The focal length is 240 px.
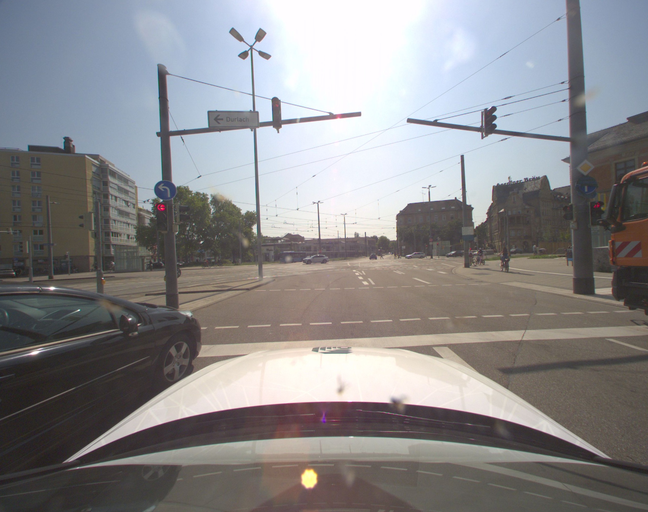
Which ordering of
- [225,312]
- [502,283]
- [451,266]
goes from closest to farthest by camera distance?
[225,312], [502,283], [451,266]

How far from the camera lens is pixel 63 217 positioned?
4654cm

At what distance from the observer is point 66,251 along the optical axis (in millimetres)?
46542

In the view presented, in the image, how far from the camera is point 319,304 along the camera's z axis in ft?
25.5

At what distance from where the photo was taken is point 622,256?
4.48 m

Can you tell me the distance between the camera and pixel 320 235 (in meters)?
56.0

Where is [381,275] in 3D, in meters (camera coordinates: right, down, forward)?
(3.90, 1.52, 17.79)

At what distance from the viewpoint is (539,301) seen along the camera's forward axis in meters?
7.51

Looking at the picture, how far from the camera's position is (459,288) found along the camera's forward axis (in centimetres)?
1073

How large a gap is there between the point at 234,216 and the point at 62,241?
34.6m

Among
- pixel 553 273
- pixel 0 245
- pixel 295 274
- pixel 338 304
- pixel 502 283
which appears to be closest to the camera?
pixel 338 304

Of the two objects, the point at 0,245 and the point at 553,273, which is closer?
the point at 553,273

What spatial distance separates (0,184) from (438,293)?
73934mm

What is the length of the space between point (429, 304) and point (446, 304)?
486 millimetres

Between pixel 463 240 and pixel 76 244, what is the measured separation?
2606 inches

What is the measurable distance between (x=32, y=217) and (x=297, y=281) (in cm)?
6226

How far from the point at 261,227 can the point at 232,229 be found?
56.9 m

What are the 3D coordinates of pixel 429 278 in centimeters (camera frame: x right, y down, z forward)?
(640, 147, 1543)

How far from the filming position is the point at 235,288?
11190mm

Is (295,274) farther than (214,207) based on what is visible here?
No

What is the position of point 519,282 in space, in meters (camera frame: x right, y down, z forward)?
(9.35, 1.36, 11.89)

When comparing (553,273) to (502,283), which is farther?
(553,273)

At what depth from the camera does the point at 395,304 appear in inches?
295
